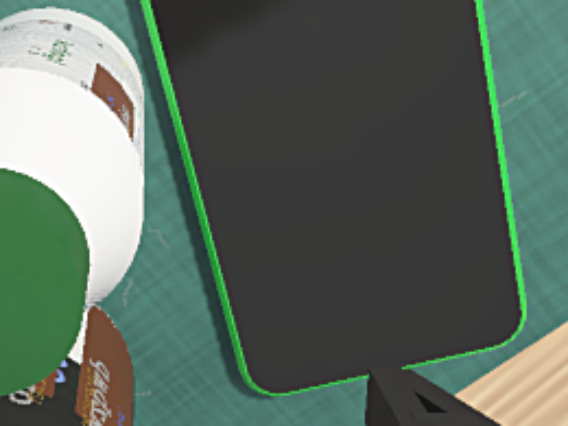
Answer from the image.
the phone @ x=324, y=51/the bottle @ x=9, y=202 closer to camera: the bottle
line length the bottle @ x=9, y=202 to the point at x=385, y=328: 14 cm
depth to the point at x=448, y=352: 24 cm
